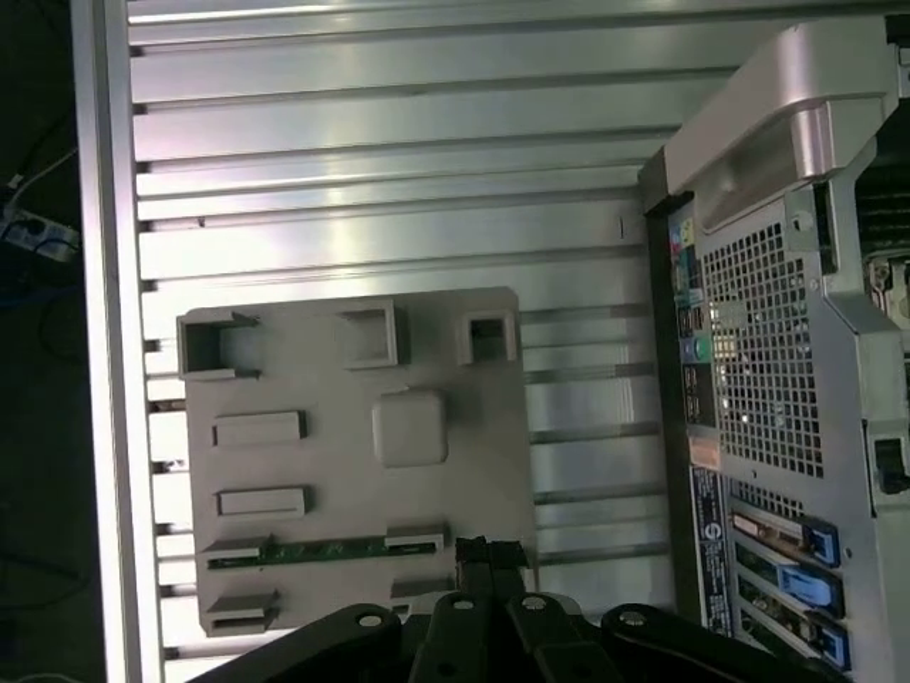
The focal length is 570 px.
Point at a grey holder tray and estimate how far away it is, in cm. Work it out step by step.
Location: (469, 413)
Endpoints: (189, 476), (529, 448)
Span in pixels = √((529 − 189)² + (476 − 448)²) = 341 px
Physical span ≈ 21.8 cm
Depth = focal length × physical span / span in pixels = 570 × 21.8 / 341 = 36.4 cm
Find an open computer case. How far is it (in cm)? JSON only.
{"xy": [782, 357], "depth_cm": 25.2}
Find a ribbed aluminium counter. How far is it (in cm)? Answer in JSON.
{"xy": [357, 171], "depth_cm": 37.5}
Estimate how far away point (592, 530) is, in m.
0.369
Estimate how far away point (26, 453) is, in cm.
115.8
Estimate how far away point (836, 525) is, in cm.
22.2
